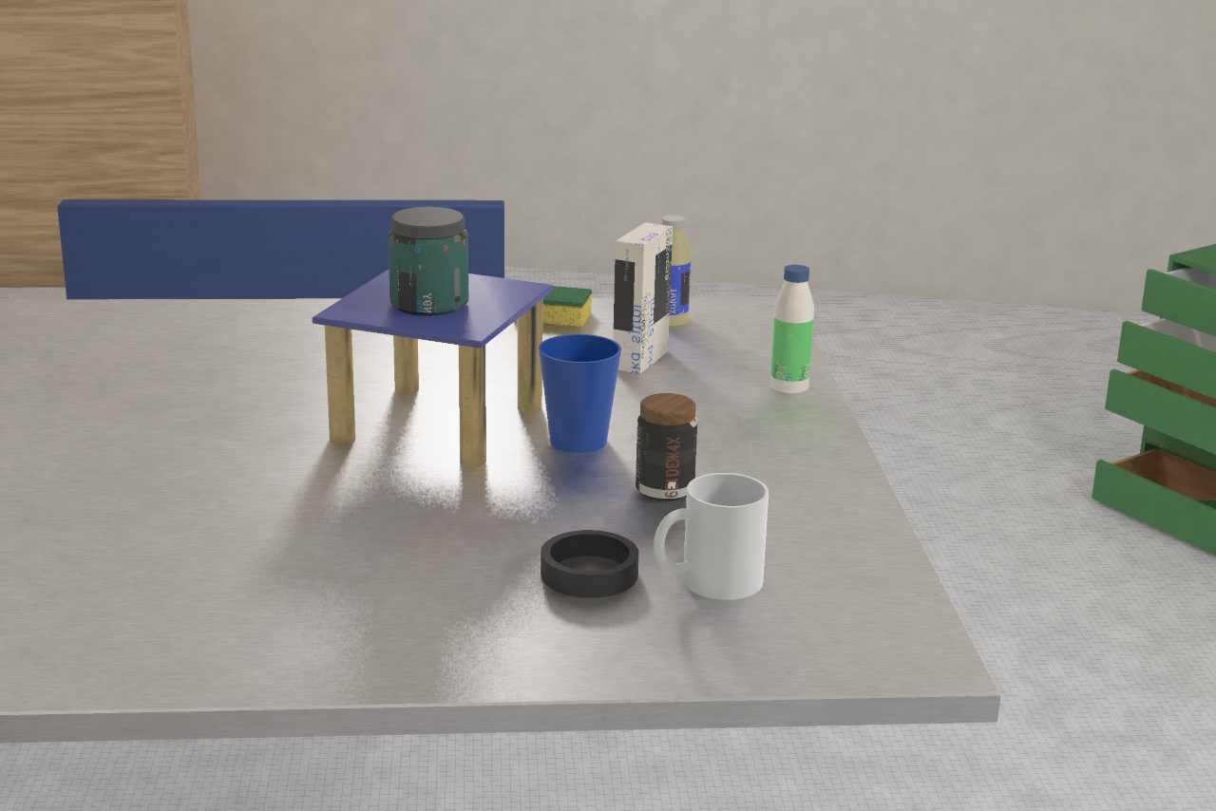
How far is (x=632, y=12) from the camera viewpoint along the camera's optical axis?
423.7cm

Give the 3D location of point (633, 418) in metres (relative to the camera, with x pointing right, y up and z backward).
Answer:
(0.029, -0.015, -2.015)

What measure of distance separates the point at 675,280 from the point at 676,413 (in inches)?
21.59

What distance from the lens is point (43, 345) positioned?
7.204 feet

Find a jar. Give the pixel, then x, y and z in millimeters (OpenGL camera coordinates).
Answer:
(428, 261), at (-192, 154, -1853)

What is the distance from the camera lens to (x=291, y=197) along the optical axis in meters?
4.57

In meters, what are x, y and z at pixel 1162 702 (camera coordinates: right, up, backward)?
(0.839, -0.449, -2.620)

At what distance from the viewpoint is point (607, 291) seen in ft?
14.33

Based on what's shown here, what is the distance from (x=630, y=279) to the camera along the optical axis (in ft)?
6.91

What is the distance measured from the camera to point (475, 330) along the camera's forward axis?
6.052 feet

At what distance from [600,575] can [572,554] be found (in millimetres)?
86

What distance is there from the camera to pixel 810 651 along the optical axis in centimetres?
153.0

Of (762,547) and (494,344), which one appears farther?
(494,344)

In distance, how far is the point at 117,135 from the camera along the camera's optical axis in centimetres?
416.9

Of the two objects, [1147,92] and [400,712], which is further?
[1147,92]

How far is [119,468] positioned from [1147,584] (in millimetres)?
1843

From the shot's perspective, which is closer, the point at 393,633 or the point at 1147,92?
the point at 393,633

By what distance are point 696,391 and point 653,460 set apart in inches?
12.67
